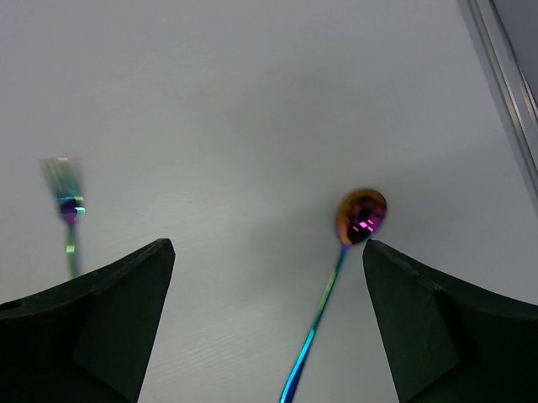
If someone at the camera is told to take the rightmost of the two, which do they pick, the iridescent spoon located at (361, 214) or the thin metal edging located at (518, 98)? The thin metal edging.
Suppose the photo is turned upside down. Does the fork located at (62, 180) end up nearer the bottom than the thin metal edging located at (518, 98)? No.
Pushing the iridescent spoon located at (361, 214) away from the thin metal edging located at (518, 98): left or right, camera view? Left.
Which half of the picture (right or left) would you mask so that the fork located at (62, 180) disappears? Left.
